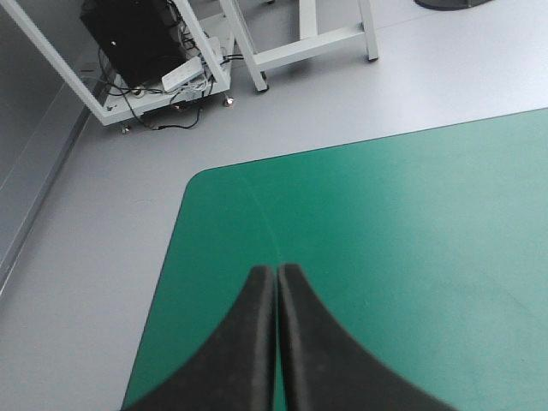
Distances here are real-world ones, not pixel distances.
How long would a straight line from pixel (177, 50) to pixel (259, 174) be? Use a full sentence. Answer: The 3D distance between pixel (177, 50) and pixel (259, 174) comes to 1.57m.
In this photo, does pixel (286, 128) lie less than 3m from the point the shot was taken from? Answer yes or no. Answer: Yes
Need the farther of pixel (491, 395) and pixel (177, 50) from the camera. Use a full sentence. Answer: Between pixel (491, 395) and pixel (177, 50), the more distant from the lens is pixel (177, 50).
